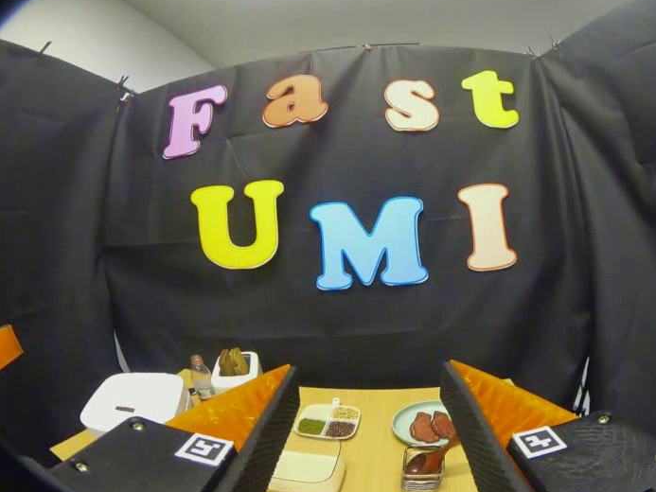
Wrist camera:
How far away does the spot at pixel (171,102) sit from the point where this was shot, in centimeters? That's 96.1 centimeters.
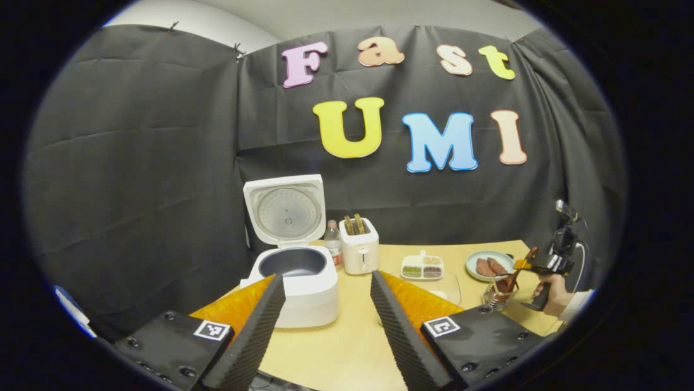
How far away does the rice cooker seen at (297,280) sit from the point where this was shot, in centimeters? That's 44.1 centimeters.
